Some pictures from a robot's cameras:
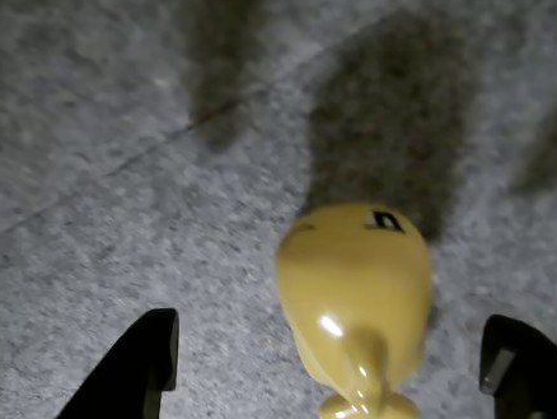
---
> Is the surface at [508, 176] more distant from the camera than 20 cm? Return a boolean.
false
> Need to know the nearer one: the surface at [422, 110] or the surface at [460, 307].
the surface at [422, 110]
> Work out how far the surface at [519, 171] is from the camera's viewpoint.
15.3 cm
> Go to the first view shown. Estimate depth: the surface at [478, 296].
18.3 cm
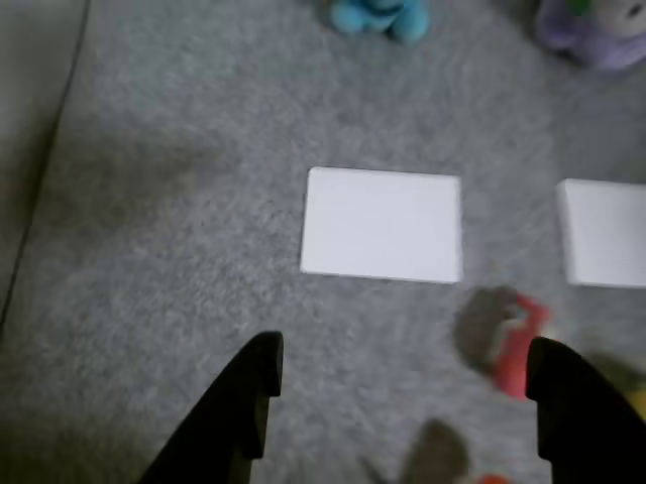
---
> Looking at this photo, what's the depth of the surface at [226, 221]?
25.4 cm
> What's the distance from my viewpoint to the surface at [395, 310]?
24.0 cm
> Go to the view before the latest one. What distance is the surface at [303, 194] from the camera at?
13.4 cm
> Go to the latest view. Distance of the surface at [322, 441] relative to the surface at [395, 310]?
13.2 cm
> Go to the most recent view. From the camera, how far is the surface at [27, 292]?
24.3 cm
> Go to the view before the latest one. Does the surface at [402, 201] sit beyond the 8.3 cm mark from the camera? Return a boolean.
true
